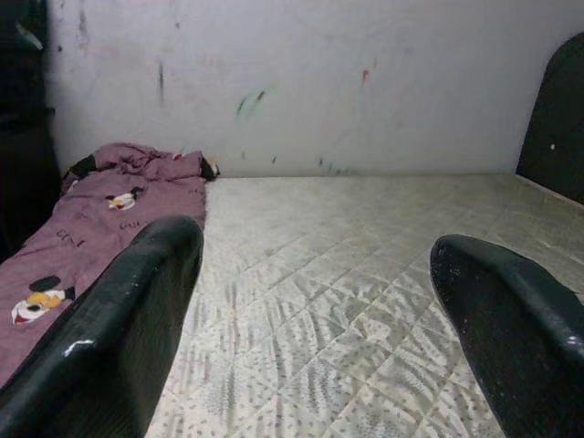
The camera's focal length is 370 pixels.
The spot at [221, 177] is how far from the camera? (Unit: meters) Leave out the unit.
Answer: 1.416
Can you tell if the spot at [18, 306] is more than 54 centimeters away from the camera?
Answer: yes
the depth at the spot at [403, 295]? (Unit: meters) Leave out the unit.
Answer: 0.784
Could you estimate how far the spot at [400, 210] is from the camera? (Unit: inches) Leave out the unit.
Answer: 46.9
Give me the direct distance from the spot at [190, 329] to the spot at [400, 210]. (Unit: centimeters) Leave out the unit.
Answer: 77.6
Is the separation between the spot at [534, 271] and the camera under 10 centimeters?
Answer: yes
